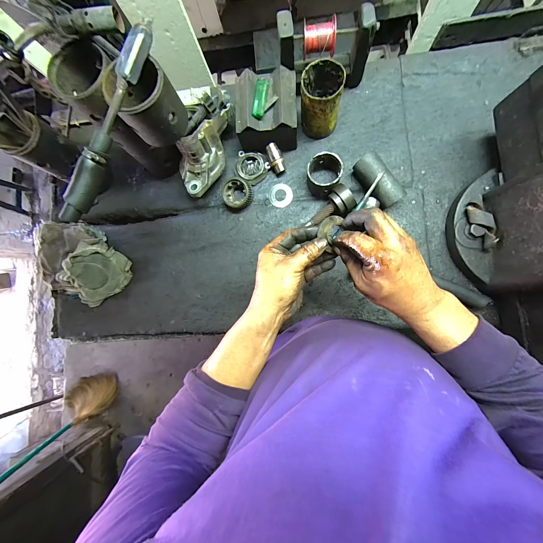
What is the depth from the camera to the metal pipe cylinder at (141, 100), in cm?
35.6
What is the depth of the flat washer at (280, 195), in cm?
52.2
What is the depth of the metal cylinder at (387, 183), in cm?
47.3
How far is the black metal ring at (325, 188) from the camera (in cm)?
48.2
